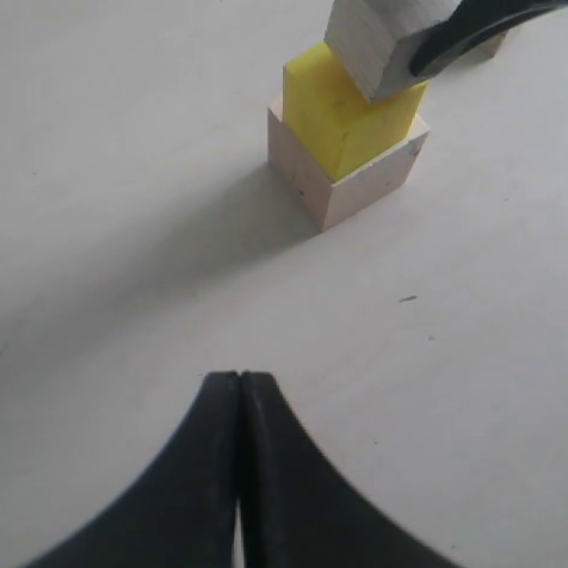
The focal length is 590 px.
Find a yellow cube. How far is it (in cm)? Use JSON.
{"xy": [345, 130], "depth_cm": 33.4}
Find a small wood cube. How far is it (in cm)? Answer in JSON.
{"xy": [329, 202], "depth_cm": 41.1}
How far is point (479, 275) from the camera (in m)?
0.442
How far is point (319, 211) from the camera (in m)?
0.439
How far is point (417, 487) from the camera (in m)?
0.394
